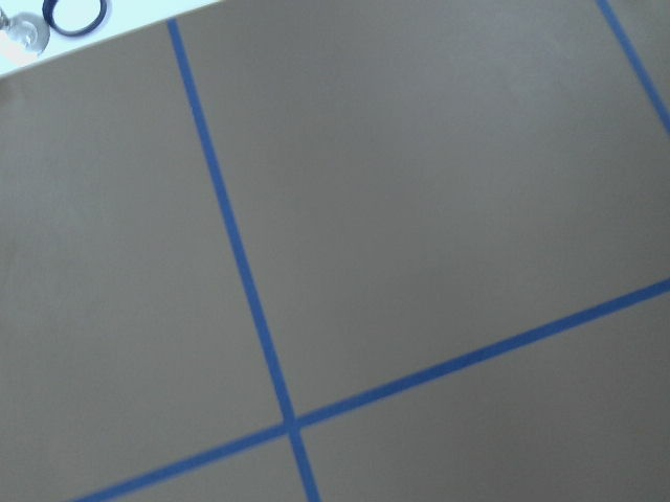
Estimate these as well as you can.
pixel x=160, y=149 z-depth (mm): 471
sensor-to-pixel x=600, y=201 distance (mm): 440
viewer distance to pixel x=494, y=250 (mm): 435
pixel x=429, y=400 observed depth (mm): 408
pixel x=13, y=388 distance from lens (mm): 426
